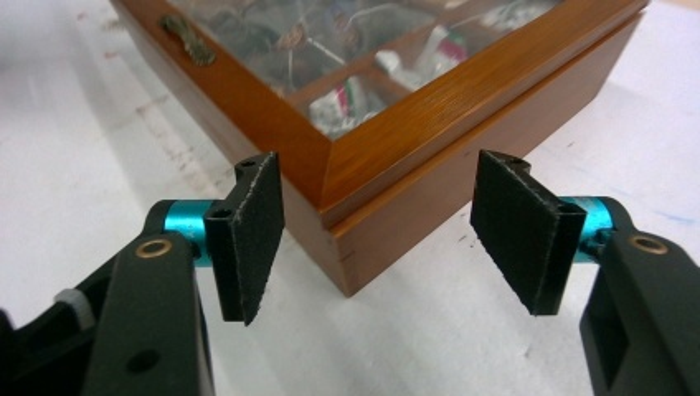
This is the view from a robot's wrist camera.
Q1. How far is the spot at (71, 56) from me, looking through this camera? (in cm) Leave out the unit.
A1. 29.4

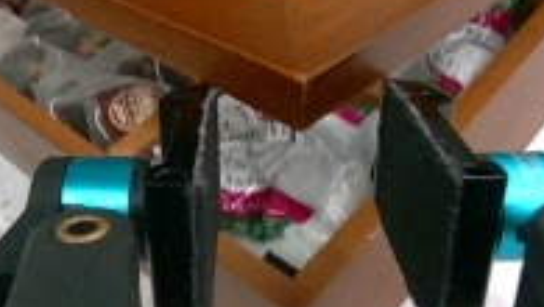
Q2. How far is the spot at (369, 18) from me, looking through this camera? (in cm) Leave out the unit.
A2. 10.3

